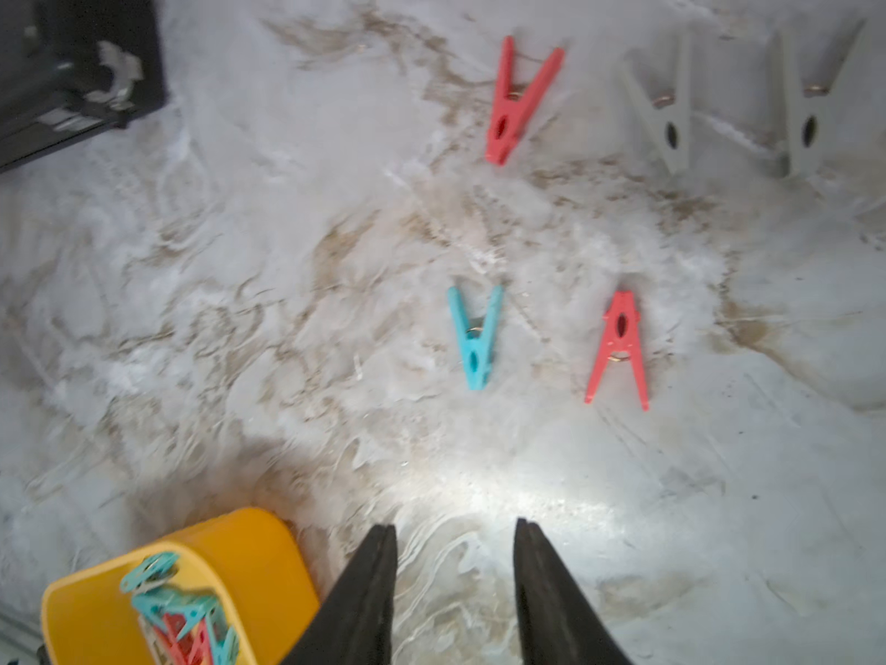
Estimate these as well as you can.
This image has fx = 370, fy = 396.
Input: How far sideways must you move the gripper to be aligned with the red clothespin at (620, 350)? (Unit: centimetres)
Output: Around 7.8 centimetres right.
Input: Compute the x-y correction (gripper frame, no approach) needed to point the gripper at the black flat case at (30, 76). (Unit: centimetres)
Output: Shift 27.6 centimetres left and 11.7 centimetres up.
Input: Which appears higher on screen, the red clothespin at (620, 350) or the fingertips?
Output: In the picture, the red clothespin at (620, 350) appears higher than the fingertips.
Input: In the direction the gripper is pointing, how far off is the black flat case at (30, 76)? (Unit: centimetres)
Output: It's 21.6 centimetres.
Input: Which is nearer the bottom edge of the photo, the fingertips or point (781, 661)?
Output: Point (781, 661) is nearer the bottom of the photo than the fingertips.
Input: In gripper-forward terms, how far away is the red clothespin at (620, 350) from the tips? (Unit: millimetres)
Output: Roughly 95 millimetres ahead of the tips.
